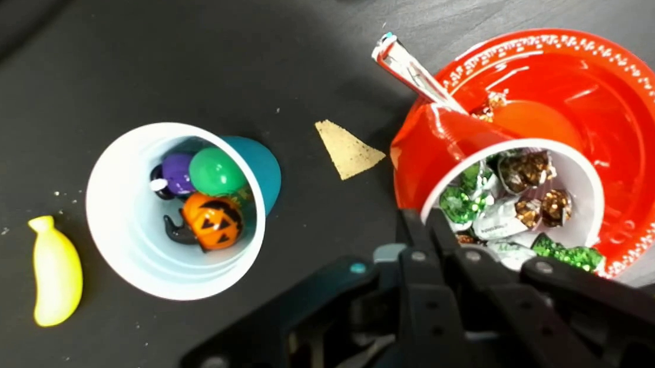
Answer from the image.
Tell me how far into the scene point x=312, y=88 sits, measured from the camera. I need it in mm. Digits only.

334

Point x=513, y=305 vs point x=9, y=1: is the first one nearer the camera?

Yes.

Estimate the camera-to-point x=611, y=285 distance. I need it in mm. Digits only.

110

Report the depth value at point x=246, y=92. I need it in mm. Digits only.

340

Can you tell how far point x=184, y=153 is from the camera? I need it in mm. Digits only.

270

